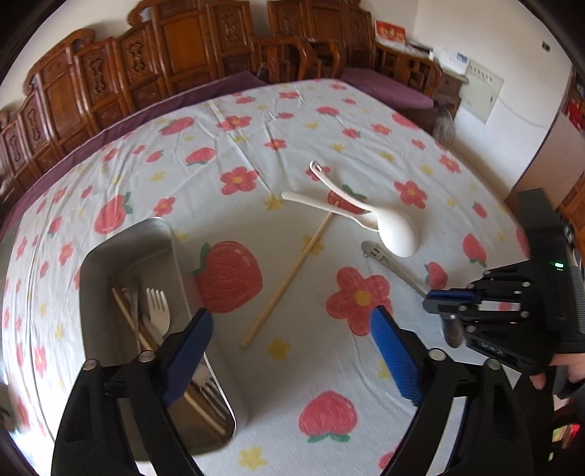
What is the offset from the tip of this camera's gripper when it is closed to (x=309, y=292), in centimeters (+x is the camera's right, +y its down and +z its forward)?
(1.6, 0.7, 8.1)

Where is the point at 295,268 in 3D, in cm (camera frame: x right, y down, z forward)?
(0.3, 1.9, 22.4)

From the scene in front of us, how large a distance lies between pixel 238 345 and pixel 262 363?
0.088ft

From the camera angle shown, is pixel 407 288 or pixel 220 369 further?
pixel 407 288

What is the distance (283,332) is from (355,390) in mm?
85

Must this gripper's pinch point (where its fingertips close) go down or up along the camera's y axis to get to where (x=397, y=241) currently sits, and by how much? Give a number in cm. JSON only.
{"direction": "up", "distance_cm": 4.3}

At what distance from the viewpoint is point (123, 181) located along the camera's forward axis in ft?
0.98

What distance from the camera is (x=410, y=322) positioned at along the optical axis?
195 mm

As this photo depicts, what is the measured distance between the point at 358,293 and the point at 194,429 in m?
0.21

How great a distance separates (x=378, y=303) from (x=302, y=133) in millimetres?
304

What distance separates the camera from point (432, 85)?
2.616 ft

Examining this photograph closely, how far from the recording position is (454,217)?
0.881 ft

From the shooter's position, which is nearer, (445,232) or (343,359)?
(343,359)

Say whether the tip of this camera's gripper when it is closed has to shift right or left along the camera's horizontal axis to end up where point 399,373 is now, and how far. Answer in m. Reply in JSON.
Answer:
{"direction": "right", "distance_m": 0.044}

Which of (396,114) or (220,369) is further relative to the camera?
(396,114)

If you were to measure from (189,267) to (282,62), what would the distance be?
0.86 meters

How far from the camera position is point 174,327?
0.615 feet

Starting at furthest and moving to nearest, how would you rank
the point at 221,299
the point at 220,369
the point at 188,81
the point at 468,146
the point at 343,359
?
the point at 468,146 → the point at 188,81 → the point at 221,299 → the point at 343,359 → the point at 220,369

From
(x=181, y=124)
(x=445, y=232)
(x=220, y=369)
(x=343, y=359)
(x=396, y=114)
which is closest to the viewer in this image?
(x=220, y=369)

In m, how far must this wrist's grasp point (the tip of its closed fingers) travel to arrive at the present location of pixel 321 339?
0.08

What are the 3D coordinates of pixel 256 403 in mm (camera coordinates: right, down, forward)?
(-31, 131, 158)

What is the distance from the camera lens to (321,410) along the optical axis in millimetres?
155

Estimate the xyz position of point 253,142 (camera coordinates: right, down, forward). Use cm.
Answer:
(-6.5, -17.7, 33.9)

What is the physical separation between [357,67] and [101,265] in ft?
5.14

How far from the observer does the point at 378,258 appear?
0.23 metres

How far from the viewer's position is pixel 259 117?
0.39 m

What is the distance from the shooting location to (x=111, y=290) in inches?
7.69
